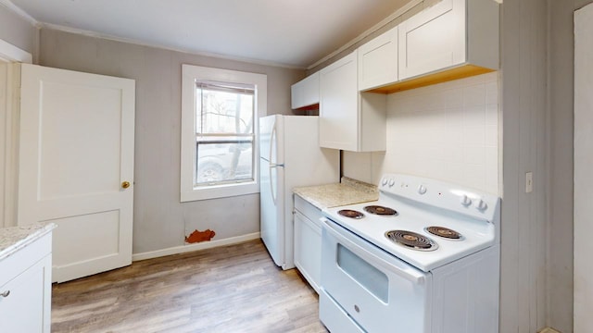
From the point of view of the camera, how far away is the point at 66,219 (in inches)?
86.7

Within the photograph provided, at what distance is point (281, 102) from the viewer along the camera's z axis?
3.23m

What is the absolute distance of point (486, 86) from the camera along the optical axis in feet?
4.38

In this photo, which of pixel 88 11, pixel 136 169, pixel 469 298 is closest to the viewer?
pixel 469 298

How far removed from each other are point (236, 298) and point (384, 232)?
1427mm

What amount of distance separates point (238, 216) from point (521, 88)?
2.88 metres

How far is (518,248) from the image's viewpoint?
4.48ft

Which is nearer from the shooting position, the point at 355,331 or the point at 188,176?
the point at 355,331

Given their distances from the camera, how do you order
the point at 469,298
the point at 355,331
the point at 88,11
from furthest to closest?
the point at 88,11, the point at 355,331, the point at 469,298

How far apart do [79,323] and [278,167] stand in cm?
190

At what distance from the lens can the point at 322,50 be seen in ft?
8.98

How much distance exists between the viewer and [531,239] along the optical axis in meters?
1.43

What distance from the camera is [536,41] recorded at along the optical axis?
4.64ft

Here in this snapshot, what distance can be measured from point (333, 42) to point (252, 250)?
2.53 m

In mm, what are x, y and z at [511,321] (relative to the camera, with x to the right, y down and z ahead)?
(1231, 887, 1367)

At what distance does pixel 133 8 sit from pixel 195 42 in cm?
65

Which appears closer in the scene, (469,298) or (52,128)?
(469,298)

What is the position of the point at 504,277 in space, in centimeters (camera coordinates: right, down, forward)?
(114, 61, 132)

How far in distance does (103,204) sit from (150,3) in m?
1.87

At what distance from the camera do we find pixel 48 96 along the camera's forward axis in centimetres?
208

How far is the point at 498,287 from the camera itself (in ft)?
4.26

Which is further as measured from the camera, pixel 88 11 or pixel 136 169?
pixel 136 169

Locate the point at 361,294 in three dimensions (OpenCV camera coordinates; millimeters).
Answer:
(369, 725, 1352)
